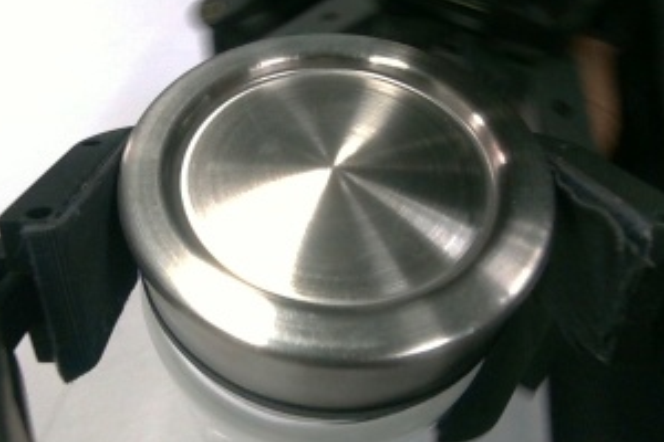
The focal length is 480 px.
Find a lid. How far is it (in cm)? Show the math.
Pixel: (335, 188)
Edge pixels: (209, 372), (440, 62)
Span in the image = √((440 - 209)² + (372 - 62)²) = 387 px
Real span ≈ 7.3 cm
Distance from the camera = focal length × real span / span in the image = 480 × 7.3 / 387 = 9.1 cm
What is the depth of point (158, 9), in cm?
36.4
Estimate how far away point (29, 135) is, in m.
0.285
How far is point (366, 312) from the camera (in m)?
0.069
